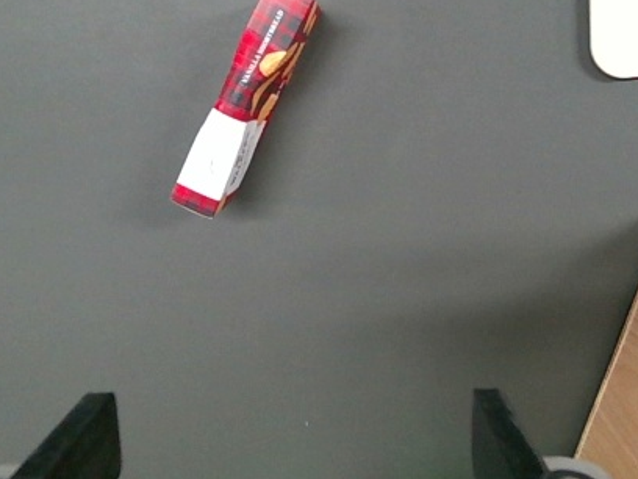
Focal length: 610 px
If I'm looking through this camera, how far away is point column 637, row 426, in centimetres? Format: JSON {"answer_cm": 58.3}
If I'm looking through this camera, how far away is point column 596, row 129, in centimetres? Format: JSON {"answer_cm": 59.7}
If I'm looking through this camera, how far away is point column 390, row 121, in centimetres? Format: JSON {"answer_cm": 60.1}
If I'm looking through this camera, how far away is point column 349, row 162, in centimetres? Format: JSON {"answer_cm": 61.2}
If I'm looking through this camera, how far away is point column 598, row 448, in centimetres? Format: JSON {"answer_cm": 64.0}
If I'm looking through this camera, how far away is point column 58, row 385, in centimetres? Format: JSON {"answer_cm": 68.0}
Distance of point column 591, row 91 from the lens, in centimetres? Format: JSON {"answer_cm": 58.8}
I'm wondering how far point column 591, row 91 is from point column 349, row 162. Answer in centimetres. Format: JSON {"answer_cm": 25.2}
